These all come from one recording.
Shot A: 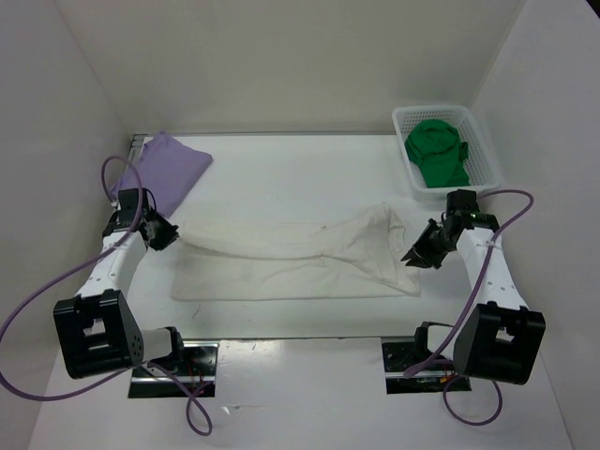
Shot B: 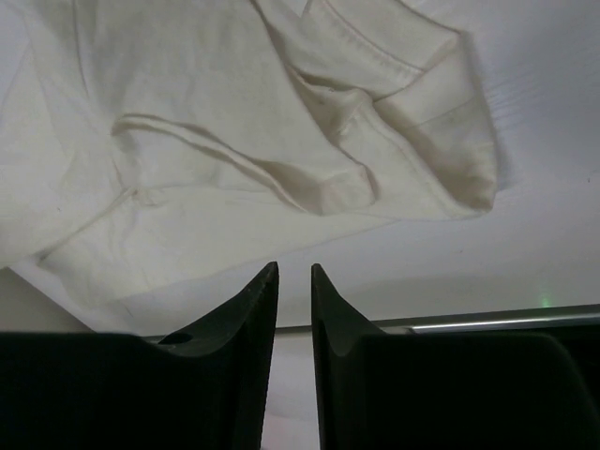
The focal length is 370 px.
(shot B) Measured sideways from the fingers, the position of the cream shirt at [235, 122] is 42 mm left.
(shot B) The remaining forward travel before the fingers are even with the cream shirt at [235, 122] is 120 mm.
